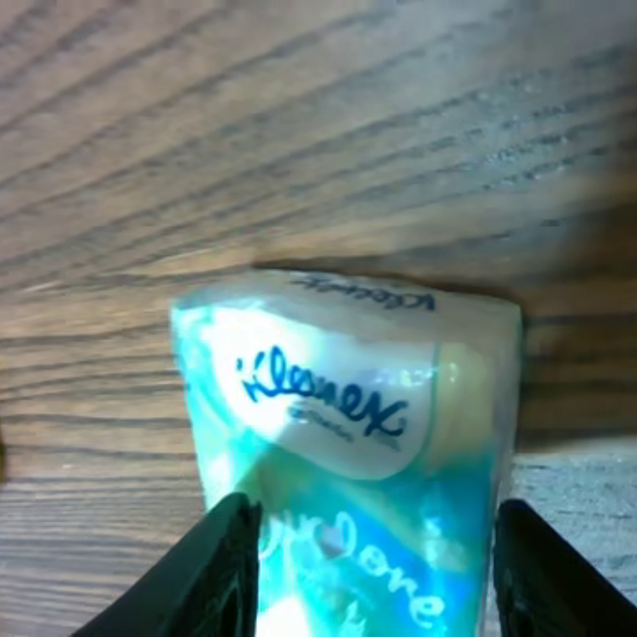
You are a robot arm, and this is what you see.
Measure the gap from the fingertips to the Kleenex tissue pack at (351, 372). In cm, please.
3.1 centimeters
